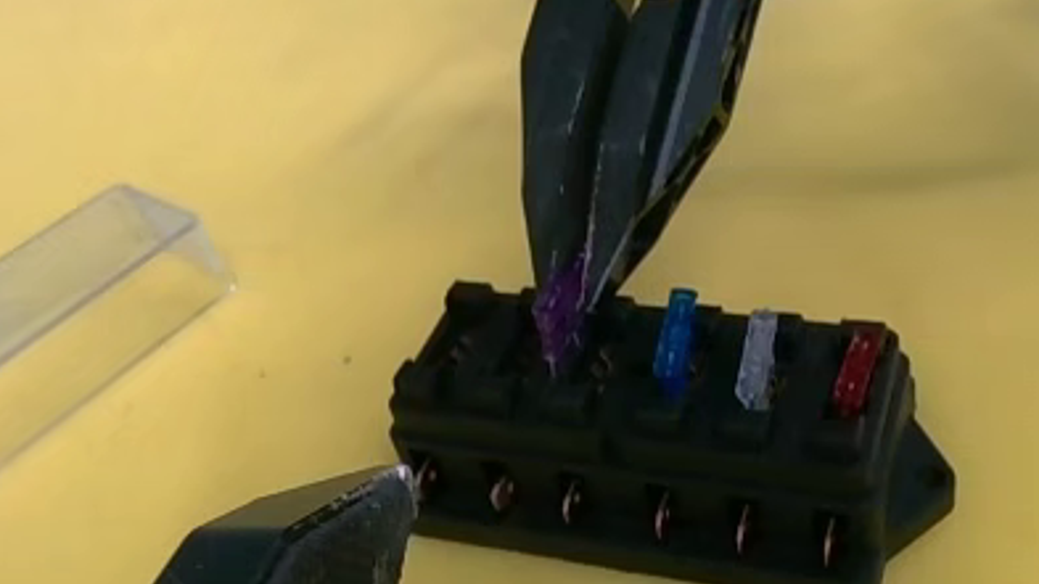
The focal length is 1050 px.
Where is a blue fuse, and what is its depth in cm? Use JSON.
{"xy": [672, 365], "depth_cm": 17.0}
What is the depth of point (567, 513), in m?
0.181
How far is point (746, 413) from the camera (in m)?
0.165
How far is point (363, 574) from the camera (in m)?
0.088
